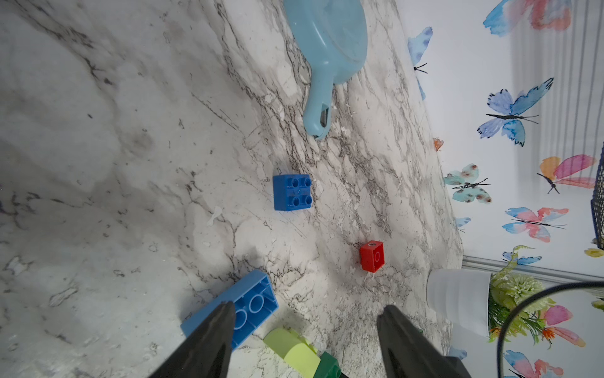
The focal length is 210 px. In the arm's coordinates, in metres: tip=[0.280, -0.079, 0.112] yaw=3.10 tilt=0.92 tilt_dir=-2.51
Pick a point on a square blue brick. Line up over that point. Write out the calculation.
Square blue brick: at (292, 197)
Where the gripper would land: (213, 267)
Gap right in the image ≈ 0.059 m
Gap up in the image ≈ 0.050 m
Image right, in the arm's axes = (cos(yaw), sin(yaw)) = (cos(3.10), sin(3.10)) = (-0.999, 0.042)
Image up, in the arm's axes = (-sin(yaw), cos(yaw)) = (-0.042, -0.999)
Move = gap right × image right + gap up × image up = 0.059 × (-0.999, 0.042) + 0.050 × (-0.042, -0.999) = (-0.061, -0.047) m
Target = tip + move = (0.280, -0.079) + (-0.061, -0.047) = (0.219, -0.126) m
Distance to move = √((-0.061)² + (-0.047)²) = 0.077 m
Lined up before moving (within 0.02 m)? 0.077 ≥ 0.02, so no
